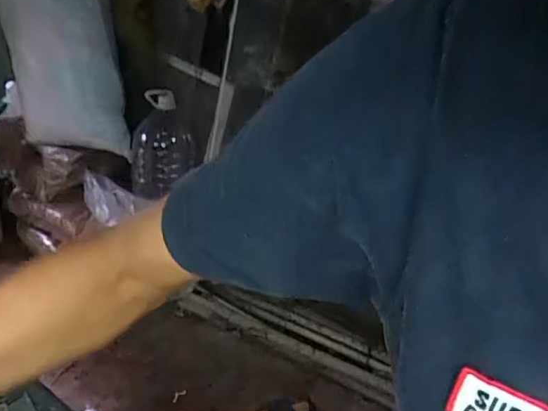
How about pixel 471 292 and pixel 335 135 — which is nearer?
pixel 471 292

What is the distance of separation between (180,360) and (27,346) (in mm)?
1218

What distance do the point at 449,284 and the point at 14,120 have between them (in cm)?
179.7

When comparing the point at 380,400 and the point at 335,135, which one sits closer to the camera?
the point at 335,135

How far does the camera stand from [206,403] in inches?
59.98

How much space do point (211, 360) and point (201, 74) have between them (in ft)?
2.77

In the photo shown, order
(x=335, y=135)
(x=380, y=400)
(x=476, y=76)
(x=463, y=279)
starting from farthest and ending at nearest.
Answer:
(x=380, y=400) > (x=335, y=135) > (x=463, y=279) > (x=476, y=76)

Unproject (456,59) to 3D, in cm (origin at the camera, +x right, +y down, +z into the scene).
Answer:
(6.4, -5.0, 20.4)

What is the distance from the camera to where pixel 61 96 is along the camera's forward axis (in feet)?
4.95

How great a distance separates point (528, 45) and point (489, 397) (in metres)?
0.15

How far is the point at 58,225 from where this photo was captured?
171.3 cm

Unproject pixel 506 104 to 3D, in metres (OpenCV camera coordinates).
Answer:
(0.082, -0.034, 0.203)

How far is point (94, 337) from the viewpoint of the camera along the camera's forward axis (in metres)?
0.37

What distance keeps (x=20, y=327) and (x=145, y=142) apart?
4.594 ft

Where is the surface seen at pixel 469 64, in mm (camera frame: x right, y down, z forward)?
(68, -48, 203)

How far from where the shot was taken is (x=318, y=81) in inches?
10.93

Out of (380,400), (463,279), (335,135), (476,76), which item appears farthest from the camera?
(380,400)

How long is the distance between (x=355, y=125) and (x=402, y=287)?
90 millimetres

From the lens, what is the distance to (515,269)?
8.73 inches

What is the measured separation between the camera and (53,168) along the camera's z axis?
1.71 metres

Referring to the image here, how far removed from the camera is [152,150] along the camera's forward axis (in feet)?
5.26

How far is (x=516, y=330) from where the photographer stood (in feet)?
0.74

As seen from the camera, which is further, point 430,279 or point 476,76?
point 430,279
